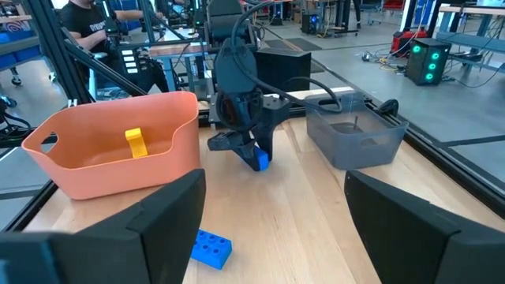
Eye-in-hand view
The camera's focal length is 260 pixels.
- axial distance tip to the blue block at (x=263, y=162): 339 mm
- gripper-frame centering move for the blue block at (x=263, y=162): right: 11 mm and down: 151 mm
